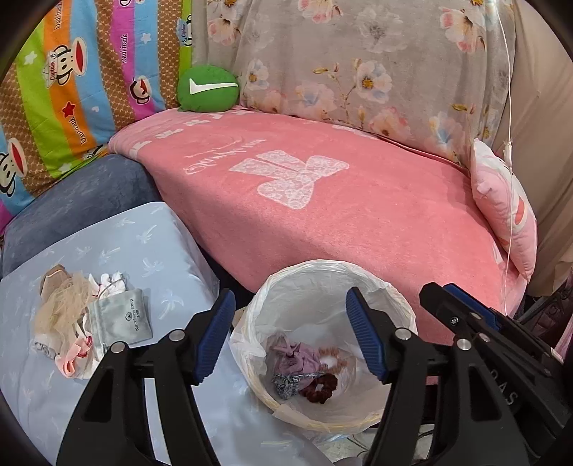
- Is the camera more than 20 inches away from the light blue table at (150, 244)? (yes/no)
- no
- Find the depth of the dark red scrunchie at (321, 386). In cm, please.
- 35.1 centimetres
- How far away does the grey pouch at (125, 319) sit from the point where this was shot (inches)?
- 8.7 inches
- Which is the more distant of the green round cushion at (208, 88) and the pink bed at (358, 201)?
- the green round cushion
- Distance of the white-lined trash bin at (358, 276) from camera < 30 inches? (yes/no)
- yes
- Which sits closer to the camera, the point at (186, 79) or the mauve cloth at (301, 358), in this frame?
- the mauve cloth at (301, 358)
